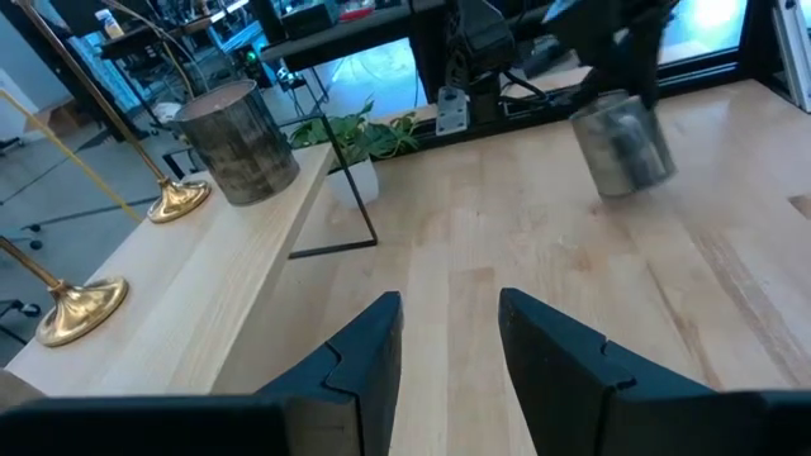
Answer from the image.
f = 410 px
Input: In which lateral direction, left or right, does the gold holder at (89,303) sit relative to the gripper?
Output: Left.
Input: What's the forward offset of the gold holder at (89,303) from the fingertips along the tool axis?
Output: 16.9 centimeters.
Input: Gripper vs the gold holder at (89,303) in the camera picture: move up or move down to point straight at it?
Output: Down.
